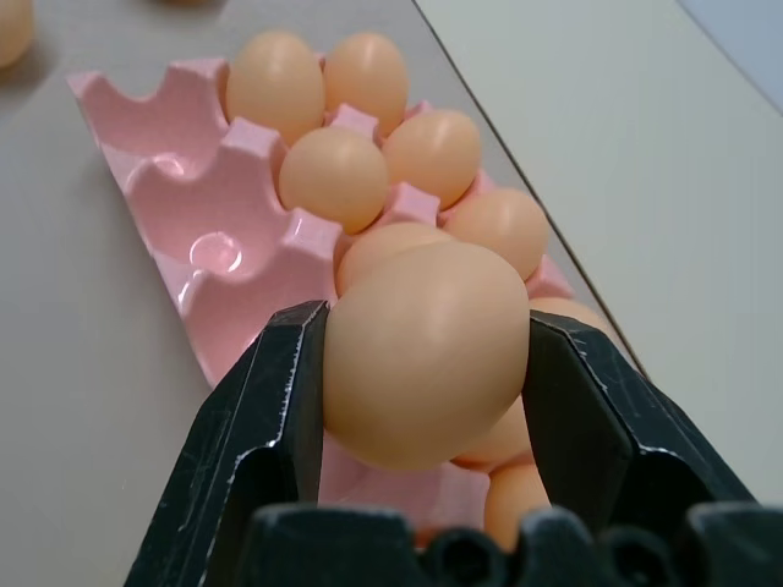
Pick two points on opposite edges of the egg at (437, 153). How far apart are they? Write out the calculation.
True size ≈ 3.7 cm
Edge pixels: (395, 131), (475, 173)
Size in the image = sqrt((475 - 395)^2 + (173 - 131)^2) = 90 px
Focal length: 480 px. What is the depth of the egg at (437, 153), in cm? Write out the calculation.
Distance from the camera = focal length * true size / size in the image = 480 * 3.7 / 90 = 19.7 cm
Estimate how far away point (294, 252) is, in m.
0.153
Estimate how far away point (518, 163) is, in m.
0.275
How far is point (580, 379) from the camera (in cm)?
7.3
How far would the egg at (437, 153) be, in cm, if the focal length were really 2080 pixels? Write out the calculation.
Distance from the camera = focal length * true size / size in the image = 2080 * 3.7 / 90 = 85.5 cm
